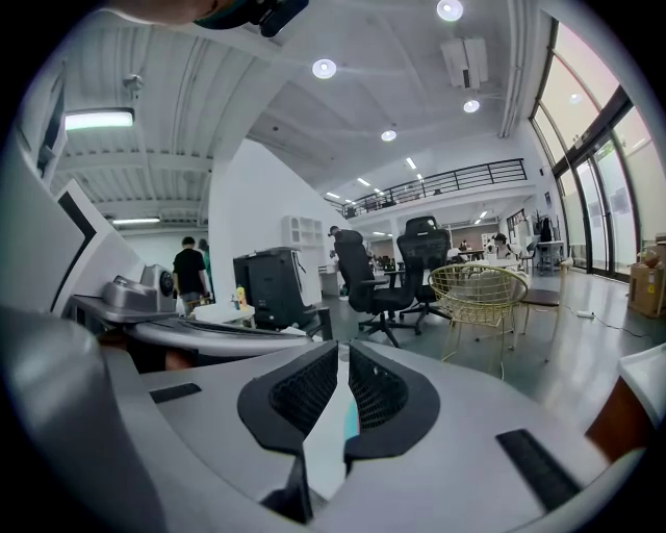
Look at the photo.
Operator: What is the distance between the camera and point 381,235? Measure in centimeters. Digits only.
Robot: 660.7
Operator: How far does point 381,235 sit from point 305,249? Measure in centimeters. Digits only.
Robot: 433.2
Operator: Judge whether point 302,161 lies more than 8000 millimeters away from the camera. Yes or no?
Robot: no
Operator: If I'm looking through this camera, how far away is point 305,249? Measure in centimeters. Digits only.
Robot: 322.2
